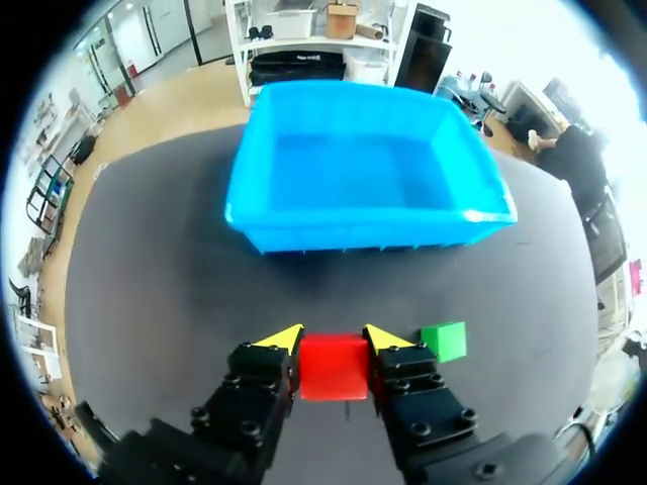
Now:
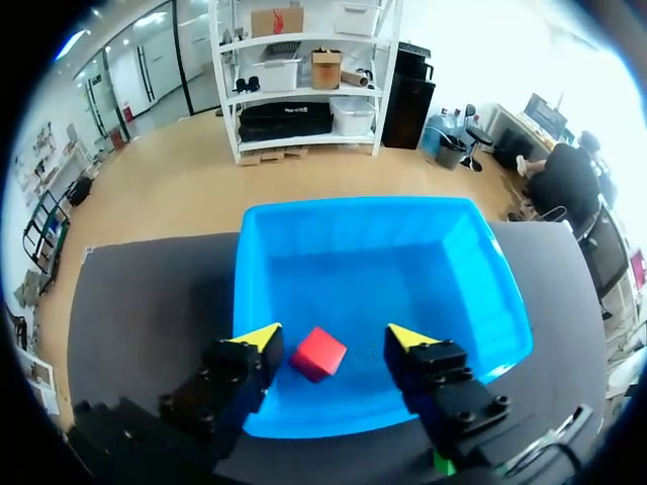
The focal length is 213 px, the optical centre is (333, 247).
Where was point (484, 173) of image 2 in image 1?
[495, 139]
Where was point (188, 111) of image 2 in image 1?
[197, 62]
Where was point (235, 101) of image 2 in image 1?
[247, 48]
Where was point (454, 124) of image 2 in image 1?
[468, 87]
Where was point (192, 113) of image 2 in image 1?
[201, 63]
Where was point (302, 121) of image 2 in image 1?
[314, 68]
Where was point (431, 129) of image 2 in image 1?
[444, 88]
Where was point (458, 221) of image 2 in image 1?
[444, 119]
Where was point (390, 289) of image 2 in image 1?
[381, 166]
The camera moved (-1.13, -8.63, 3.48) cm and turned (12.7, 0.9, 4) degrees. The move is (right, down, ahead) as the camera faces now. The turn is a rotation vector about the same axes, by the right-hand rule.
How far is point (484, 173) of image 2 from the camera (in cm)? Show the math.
Same point in image 1: (495, 139)
Lens distortion: too large to triangulate
Estimated depth ≈ 166.8 cm
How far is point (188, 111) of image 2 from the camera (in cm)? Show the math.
Same point in image 1: (197, 62)
Lens distortion: too large to triangulate
Estimated depth ≈ 209.1 cm
